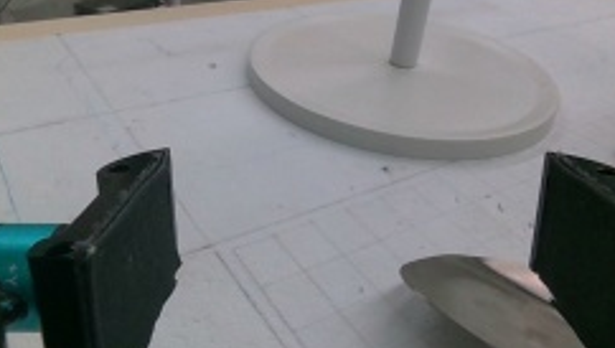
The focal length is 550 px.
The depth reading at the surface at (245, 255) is 9.0 inches.
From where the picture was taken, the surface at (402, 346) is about 7.8 inches away.
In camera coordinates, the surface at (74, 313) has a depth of 2.7 inches.
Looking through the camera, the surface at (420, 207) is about 10.5 inches away.
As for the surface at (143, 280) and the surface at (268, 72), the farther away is the surface at (268, 72).
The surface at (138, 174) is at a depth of 3.6 inches.
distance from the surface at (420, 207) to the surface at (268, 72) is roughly 5.6 inches
